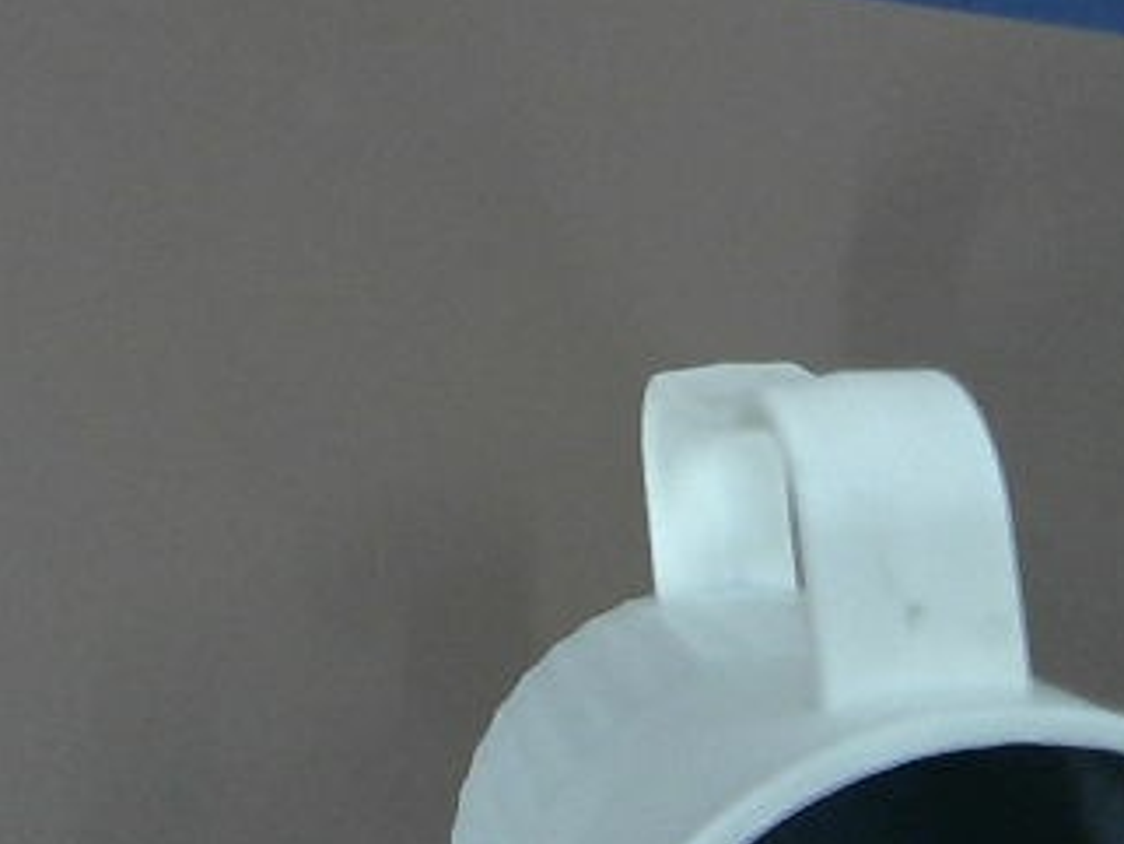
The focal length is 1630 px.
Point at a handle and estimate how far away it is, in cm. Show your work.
Pixel: (845, 492)
Endpoints: (814, 377), (850, 704)
Size in pixels = sqrt((850 - 814)^2 + (704 - 377)^2) = 329 px
Real size: about 3.1 cm
Depth = focal length * real size / size in pixels = 1630 * 3.1 / 329 = 15.4 cm
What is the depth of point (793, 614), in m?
0.172
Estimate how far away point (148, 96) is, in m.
0.254
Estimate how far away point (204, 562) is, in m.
0.257
